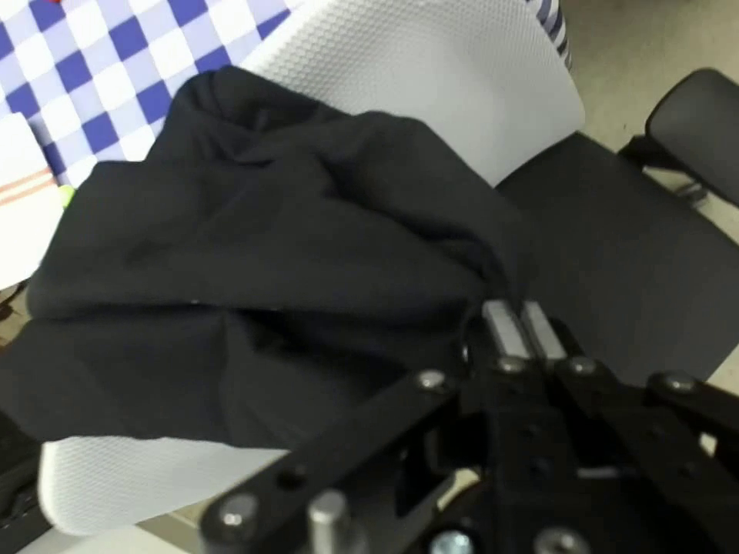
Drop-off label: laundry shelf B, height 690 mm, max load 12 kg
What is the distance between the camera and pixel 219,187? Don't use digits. Twenty-one centimetres
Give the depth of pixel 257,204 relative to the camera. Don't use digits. Twenty centimetres
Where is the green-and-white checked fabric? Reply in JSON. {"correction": "the checked fabric is blue and white", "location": "top left"}
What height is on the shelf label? 690 mm
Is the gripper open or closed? Closed, or nearly so
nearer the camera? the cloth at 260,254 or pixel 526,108 The cloth at 260,254
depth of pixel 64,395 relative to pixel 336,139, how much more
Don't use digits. Three centimetres
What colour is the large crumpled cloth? Black
